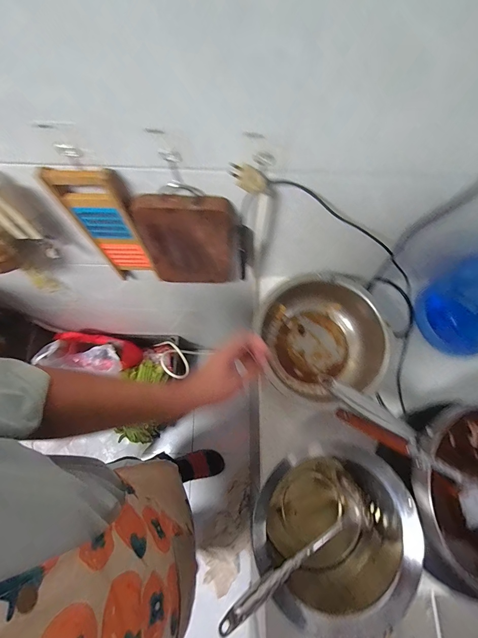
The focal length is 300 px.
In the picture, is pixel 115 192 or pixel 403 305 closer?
pixel 115 192

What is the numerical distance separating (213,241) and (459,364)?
632 millimetres

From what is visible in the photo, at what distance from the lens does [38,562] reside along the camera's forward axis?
0.221 metres

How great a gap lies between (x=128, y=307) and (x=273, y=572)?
941 millimetres

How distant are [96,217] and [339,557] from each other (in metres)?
0.780

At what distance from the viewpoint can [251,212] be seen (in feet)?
1.626

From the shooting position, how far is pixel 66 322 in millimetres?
1118

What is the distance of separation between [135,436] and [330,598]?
849mm

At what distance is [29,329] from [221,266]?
2.920 feet

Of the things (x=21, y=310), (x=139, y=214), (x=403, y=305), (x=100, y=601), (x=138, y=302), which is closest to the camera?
(x=100, y=601)

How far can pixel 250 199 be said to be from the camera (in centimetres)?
47.1

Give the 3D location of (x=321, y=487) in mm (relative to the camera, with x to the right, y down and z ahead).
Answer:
(180, 369, 651)

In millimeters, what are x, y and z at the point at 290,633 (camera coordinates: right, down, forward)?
(96, 582, 552)

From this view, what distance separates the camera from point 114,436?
1.202 meters

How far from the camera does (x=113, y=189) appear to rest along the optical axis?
468mm

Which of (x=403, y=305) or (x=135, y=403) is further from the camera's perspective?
(x=403, y=305)

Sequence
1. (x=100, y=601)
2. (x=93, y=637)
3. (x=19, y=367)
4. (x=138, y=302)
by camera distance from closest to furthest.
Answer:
(x=93, y=637) → (x=100, y=601) → (x=19, y=367) → (x=138, y=302)

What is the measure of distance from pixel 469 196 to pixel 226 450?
1.357 m

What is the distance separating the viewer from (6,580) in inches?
7.75

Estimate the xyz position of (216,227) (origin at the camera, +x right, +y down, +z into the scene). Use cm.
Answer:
(-4.0, -16.2, 53.0)

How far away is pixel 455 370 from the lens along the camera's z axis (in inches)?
27.40

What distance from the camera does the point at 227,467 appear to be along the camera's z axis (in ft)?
4.624

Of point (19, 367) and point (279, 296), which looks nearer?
point (19, 367)
